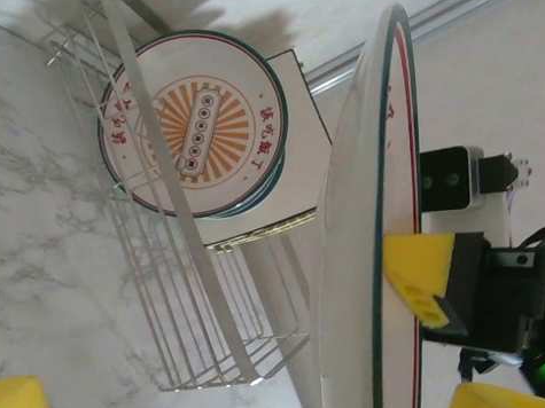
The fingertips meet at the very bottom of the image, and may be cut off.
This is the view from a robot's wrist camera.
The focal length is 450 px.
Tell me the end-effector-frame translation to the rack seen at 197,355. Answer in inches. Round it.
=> 2 inches left / 11 inches down / 13 inches forward
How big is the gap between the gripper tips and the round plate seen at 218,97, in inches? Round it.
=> roughly 17 inches
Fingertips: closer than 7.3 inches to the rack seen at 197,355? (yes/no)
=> no
